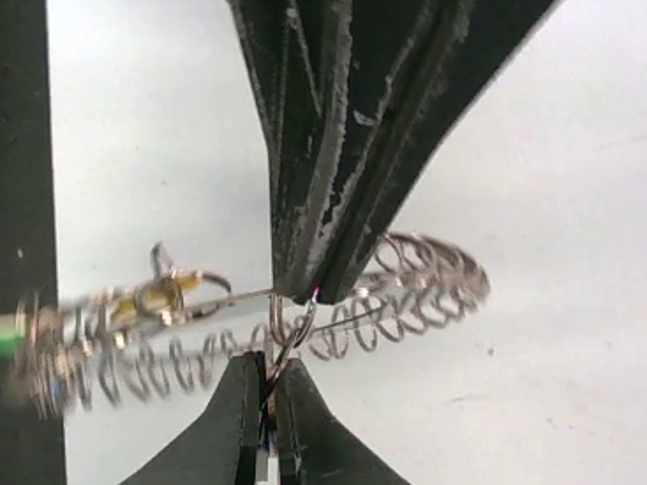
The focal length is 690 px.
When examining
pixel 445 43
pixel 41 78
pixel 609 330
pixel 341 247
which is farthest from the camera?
pixel 609 330

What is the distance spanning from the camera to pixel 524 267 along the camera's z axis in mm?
436

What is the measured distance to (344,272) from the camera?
0.422ft

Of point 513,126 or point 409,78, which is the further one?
point 513,126

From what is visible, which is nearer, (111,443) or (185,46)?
(111,443)

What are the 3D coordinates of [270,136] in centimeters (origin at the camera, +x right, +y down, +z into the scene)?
(-1.0, -2.0, 13.1)

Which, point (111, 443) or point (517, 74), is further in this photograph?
point (517, 74)

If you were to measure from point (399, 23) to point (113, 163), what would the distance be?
0.30 meters

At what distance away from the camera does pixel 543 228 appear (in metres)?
0.45

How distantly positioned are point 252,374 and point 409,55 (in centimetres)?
6.1

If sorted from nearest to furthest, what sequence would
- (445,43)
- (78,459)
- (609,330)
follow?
(445,43)
(78,459)
(609,330)

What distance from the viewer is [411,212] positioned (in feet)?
1.37

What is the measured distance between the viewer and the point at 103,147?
1.206 feet

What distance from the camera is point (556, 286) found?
0.44m

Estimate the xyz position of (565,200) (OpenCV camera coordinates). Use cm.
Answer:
(15.4, -2.7, 45.6)

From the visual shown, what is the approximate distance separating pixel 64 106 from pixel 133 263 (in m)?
0.09

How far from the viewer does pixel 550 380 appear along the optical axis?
0.43 m

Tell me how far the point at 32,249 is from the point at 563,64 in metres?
0.36

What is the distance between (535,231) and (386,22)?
1.210 feet

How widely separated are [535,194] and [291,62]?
0.35 m

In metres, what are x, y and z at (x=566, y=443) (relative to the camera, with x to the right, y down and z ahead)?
(0.148, 0.123, 0.423)

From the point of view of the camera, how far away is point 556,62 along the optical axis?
475 mm

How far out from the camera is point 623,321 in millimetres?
453
